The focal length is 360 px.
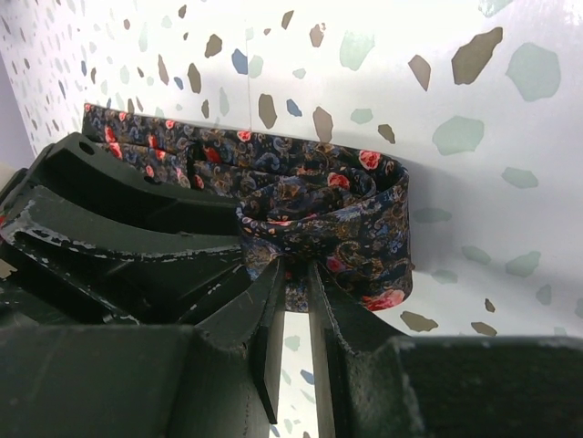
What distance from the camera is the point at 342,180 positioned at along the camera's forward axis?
0.525ft

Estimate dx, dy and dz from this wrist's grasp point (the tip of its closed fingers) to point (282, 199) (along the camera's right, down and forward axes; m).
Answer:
(-0.005, -0.028, 0.001)

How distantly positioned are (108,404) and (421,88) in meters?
0.145

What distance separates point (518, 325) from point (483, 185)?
0.060 metres

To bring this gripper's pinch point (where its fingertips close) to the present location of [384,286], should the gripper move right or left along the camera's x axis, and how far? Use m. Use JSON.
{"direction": "right", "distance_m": 0.036}

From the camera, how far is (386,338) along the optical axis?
7.4cm

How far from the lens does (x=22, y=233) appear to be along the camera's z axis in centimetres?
11.9

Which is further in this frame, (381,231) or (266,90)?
(266,90)

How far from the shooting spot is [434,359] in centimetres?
3.2

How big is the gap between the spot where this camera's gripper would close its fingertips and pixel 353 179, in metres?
0.046

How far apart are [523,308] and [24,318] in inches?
8.00

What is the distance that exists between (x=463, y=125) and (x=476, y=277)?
0.207ft

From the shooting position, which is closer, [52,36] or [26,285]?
[26,285]

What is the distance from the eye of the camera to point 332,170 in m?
0.168

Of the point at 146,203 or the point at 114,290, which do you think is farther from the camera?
the point at 146,203

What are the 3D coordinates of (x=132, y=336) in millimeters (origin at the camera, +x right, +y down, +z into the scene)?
(-16, 11, 34)

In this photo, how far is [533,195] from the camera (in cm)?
12.6

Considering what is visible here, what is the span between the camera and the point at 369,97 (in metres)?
0.157

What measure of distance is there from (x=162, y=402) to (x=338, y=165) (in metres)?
0.148

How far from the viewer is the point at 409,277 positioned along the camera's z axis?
150mm

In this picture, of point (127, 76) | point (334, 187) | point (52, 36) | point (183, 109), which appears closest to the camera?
point (334, 187)

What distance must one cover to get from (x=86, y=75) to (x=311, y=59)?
297mm

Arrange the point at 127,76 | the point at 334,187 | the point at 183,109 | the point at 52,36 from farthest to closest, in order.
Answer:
the point at 52,36, the point at 127,76, the point at 183,109, the point at 334,187

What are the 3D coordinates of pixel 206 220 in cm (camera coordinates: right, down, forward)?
(-4.8, -0.2, 18.7)

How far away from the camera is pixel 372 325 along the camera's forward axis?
80 millimetres

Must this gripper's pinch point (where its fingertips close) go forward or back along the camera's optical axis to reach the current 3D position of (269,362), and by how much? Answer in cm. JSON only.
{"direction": "back", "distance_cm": 6.6}

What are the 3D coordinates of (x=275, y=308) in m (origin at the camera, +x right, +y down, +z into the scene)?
(-0.006, 0.023, 0.100)
